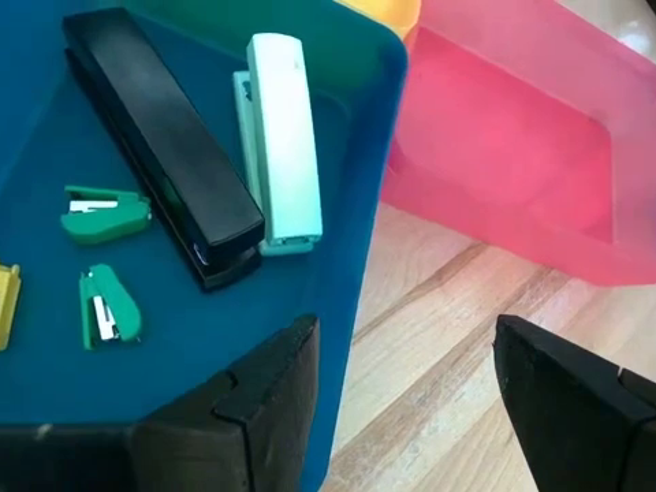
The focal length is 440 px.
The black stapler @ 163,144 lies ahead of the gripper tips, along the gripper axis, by 4 in.
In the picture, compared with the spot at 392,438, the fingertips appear higher.
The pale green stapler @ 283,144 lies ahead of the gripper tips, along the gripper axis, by 6 in.
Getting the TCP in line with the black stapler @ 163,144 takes 4 in left and 1 in up.
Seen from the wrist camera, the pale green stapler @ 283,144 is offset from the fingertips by 2 in left.
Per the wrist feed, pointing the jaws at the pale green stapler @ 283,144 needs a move up.
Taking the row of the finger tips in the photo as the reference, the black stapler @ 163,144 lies above it.
